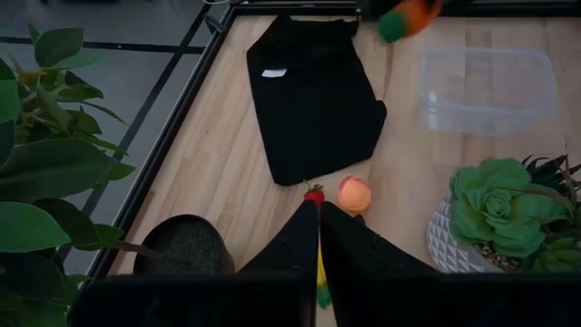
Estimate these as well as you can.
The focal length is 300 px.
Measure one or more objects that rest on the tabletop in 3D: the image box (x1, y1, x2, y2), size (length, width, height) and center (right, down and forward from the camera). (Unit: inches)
- clear plastic container: [421, 48, 557, 136], [8.1, 7.4, 3.3], [12.6, -5.5, 18.8] in
- black cloth: [247, 15, 387, 185], [14.9, 9.3, 1.3], [1.6, -6.2, 22.6] in

